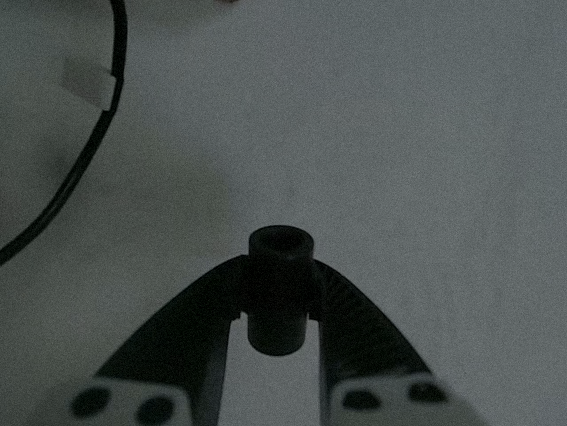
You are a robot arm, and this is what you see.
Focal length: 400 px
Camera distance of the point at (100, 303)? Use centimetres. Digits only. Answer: 17.5
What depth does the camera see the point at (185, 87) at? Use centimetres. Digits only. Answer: 18.1
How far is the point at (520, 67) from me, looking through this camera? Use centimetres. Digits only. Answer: 18.8
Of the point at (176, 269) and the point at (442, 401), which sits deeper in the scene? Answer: point at (176, 269)
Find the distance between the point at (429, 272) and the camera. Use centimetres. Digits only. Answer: 18.1
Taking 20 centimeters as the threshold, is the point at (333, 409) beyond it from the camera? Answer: nope
